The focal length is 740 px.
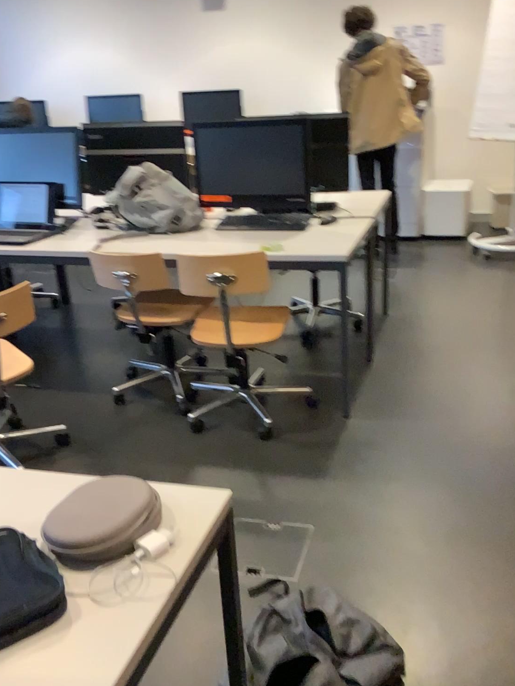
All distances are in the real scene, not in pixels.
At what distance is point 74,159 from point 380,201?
166 centimetres

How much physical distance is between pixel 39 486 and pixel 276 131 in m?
2.44

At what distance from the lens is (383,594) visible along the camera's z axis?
213 centimetres

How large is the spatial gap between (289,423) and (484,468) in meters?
0.84

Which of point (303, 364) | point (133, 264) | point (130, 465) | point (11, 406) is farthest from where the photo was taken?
point (303, 364)

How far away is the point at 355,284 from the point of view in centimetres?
332

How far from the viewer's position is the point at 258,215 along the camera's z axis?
11.7 ft

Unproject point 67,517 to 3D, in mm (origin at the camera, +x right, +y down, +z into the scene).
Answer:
(-314, 289, 1223)

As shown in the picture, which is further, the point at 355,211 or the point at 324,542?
the point at 355,211

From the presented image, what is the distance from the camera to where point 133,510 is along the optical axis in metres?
1.23

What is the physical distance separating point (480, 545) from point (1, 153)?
2.94 m

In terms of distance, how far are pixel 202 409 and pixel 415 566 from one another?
1369 mm

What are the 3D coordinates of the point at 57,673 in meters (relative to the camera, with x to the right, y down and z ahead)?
(-0.26, 0.44, 0.97)

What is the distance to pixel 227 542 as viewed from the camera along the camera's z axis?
54.6 inches

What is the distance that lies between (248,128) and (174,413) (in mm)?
1354

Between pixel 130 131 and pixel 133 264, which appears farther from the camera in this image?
pixel 130 131

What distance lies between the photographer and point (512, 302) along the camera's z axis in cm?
443

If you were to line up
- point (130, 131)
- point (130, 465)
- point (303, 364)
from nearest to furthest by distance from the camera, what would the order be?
1. point (130, 465)
2. point (303, 364)
3. point (130, 131)

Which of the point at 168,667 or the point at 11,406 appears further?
the point at 11,406

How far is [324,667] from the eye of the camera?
179cm

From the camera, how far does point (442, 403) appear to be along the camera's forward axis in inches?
127

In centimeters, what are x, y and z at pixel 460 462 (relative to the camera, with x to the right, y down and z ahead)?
(77, 45, 277)

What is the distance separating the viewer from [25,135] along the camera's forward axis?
378 centimetres
